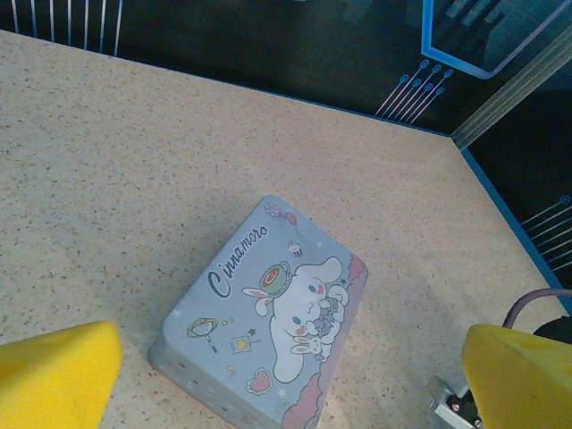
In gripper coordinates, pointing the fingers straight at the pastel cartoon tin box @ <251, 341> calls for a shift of 3 cm to the left and 12 cm down.
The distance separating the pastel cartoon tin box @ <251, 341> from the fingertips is 17 cm.
